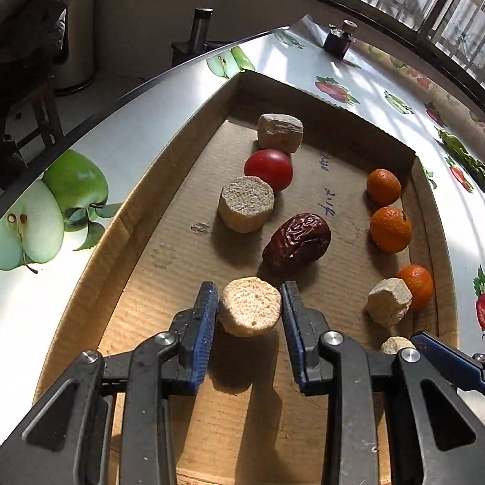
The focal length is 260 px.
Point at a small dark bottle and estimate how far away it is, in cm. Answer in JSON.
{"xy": [339, 41], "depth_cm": 45.7}
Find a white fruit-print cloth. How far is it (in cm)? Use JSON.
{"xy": [39, 316], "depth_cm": 9.4}
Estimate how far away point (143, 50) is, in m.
1.290
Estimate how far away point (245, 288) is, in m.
0.111
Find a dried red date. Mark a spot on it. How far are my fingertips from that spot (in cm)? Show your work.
Where the fingertips would meet: at (248, 288), depth ≈ 13.1 cm
Dried red date: at (296, 242), depth ≈ 13.5 cm
Forward = object depth - fingertip depth = 13.5 - 13.1 = 0.4 cm
Right of the fingertips ≈ 2.5 cm
Down from the fingertips ≈ -2.4 cm
Distance = sqrt(forward^2 + right^2 + down^2) = sqrt(0.4^2 + 2.5^2 + (-2.4)^2) = 3.5 cm
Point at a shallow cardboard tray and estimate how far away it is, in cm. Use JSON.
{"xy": [149, 256], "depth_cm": 13.5}
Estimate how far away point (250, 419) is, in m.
0.100
